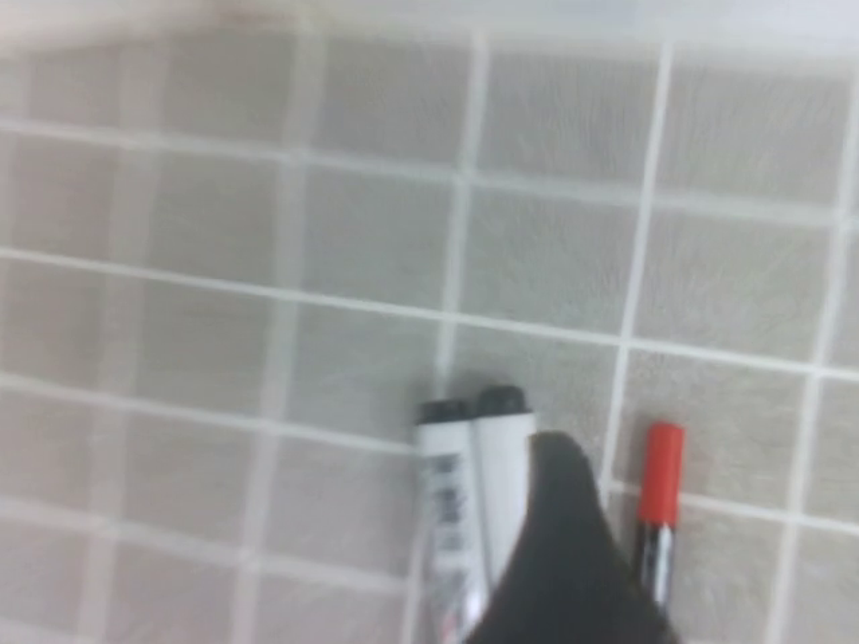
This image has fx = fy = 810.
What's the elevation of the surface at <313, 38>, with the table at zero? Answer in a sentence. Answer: Relative to the table, the height of the surface at <313, 38> is 0.0 centimetres.
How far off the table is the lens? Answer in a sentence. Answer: The camera is 23.5 centimetres above the table.
